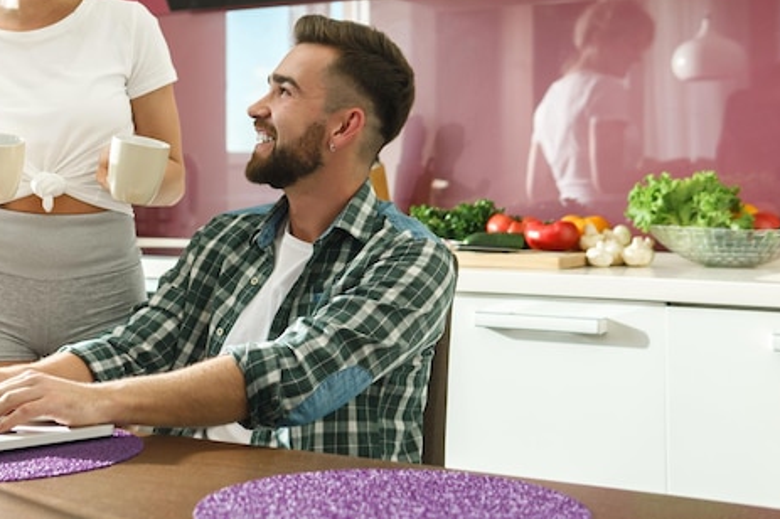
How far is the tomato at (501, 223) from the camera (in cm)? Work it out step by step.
Edge pixels: (486, 223), (516, 222)
Real span ≈ 7.3 cm
Apparent span = √((516 - 486)² + (223 - 222)²) = 30 px
Focal length ≈ 1320 px
Depth = focal length · real span / apparent span = 1320 · 7.3 / 30 = 321.2 cm
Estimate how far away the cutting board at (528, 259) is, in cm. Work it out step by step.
Edge pixels: (456, 257), (586, 262)
Real span ≈ 28.0 cm
Apparent span = √((586 - 456)² + (262 - 257)²) = 130 px
Depth = focal length · real span / apparent span = 1320 · 28.0 / 130 = 284.3 cm
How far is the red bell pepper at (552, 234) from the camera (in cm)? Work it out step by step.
Edge pixels: (524, 235), (581, 235)
Real span ≈ 13.1 cm
Apparent span = 581 - 524 = 57 px
Depth = focal length · real span / apparent span = 1320 · 13.1 / 57 = 303.4 cm
